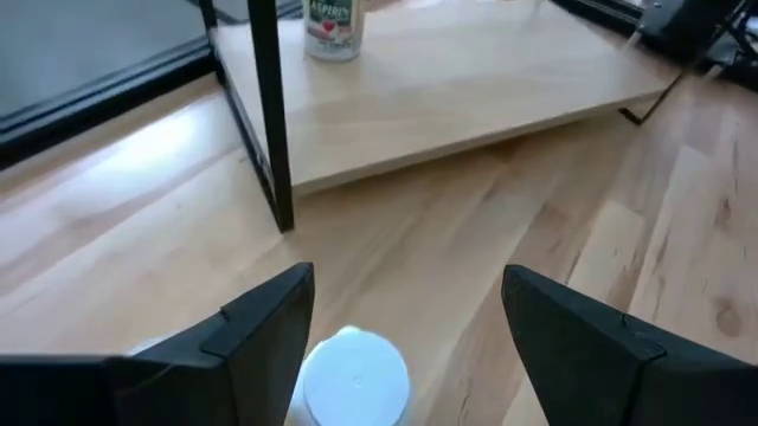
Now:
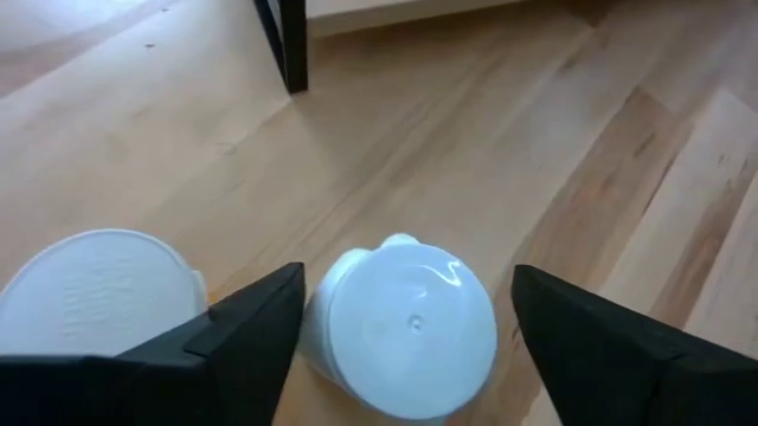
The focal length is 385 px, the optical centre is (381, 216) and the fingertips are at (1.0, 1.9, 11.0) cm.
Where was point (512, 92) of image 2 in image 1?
[447, 218]
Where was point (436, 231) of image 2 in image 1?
[392, 329]
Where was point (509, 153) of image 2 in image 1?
[448, 263]
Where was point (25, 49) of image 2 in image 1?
[94, 214]
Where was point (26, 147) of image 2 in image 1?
[89, 287]
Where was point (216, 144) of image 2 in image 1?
[228, 274]
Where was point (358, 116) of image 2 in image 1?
[332, 245]
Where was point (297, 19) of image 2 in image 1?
[285, 187]
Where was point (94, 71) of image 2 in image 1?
[140, 227]
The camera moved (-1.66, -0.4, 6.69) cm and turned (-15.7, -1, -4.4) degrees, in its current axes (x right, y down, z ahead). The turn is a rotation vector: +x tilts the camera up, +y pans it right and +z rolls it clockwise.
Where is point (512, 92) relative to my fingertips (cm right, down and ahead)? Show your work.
Same point in image 1: (447, 218)
Lens distortion: small
With the camera's turn undone = (447, 218) rotated by (15.7, 1, 4.4) degrees = (460, 116)
Parallax in x = 460 − 512 = -52 px
Pixels from centre = 460 − 381 = 79 px
Depth = (focal length × move right − pixels from centre × move ahead) / parallax = (385 × (-1.66) − 79 × 6.69) / (-52) = (-639.1 − 528.51) / (-52) = -1167.61 / (-52) = 22.5 cm
Right of the camera = (x − centre x) × depth / focal length = (512 − 381) × 22.5 / 385 = 7.7 cm
Down from the camera = (y − centre y) × depth / focal length = (92 − 216) × 22.5 / 385 = -7.2 cm
From the fingertips = (right, down, depth) − fingertips = (7.7, -7.2, 22.5) − (1.0, 1.9, 11.0) = (6.7, -9.1, 11.5) cm
Would the fingertips close on that exact spot? no
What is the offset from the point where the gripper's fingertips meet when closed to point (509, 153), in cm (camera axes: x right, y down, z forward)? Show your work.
Same point in image 1: (448, 263)
Lens distortion: small
With the camera's turn undone = (448, 263) rotated by (15.7, 1, 4.4) degrees = (455, 162)
Parallax in x = 455 − 509 = -54 px
Pixels from centre = 455 − 381 = 74 px
Depth = (focal length × move right − pixels from centre × move ahead) / parallax = (385 × (-1.66) − 74 × 6.69) / (-54) = (-639.1 − 495.06) / (-54) = -1134.16 / (-54) = 21.0 cm
Right of the camera = (x − centre x) × depth / focal length = (509 − 381) × 21.0 / 385 = 7.0 cm
Down from the camera = (y − centre y) × depth / focal length = (153 − 216) × 21.0 / 385 = -3.4 cm
From the fingertips = (right, down, depth) − fingertips = (7.0, -3.4, 21.0) − (1.0, 1.9, 11.0) = (6.0, -5.3, 10.0) cm
Would the fingertips close on that exact spot? no
